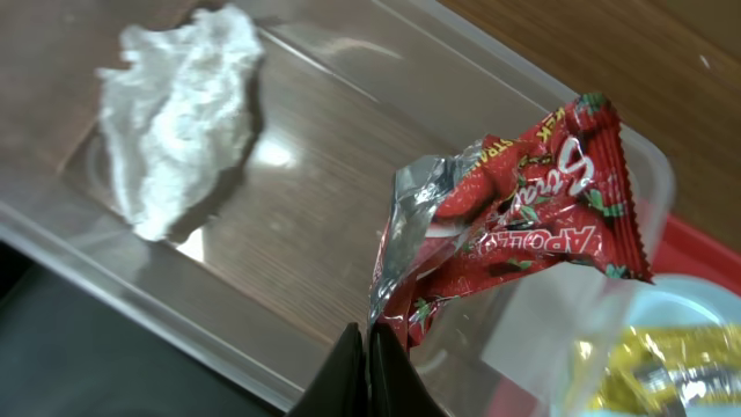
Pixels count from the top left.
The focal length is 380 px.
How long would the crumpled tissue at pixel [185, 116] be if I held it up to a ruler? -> 14.2cm
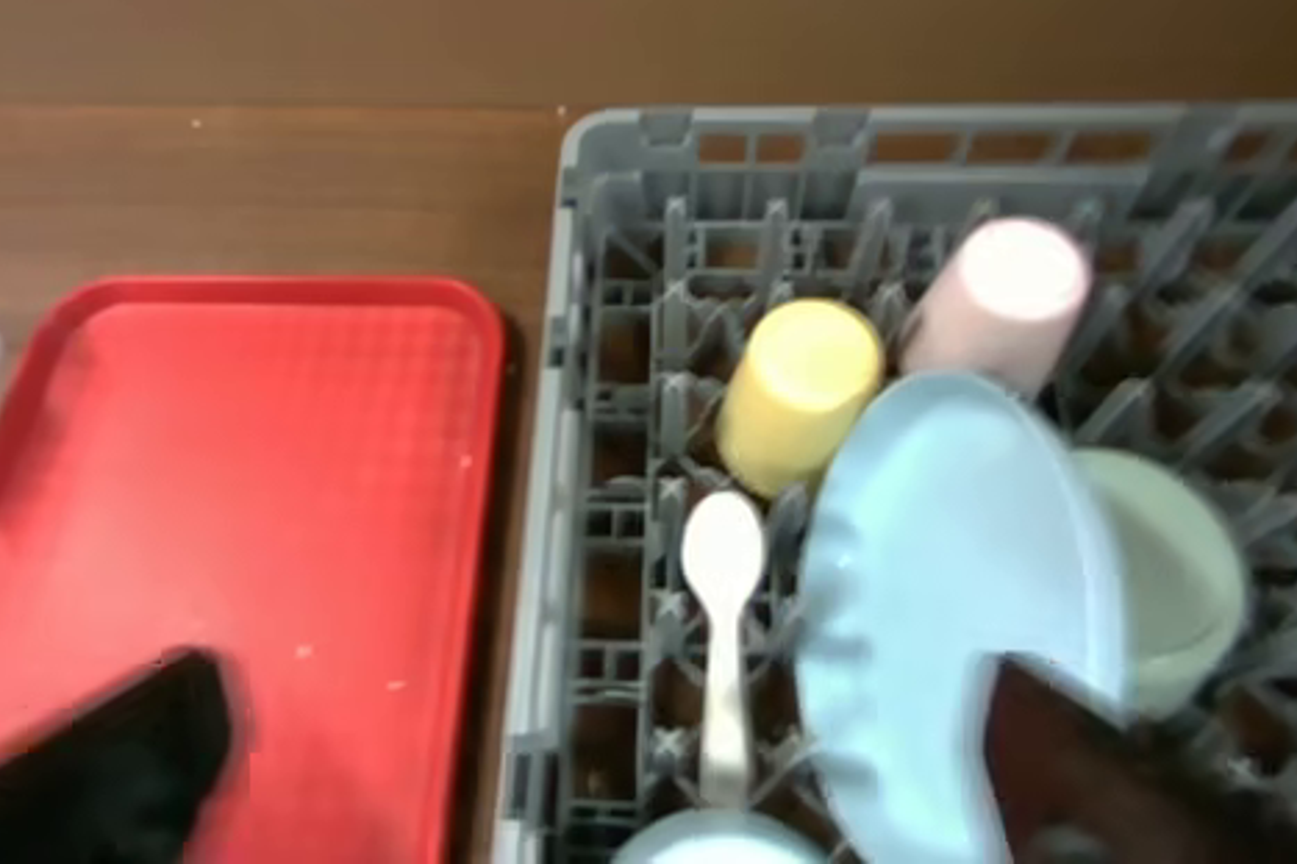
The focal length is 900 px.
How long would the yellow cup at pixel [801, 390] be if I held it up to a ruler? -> 9.7cm
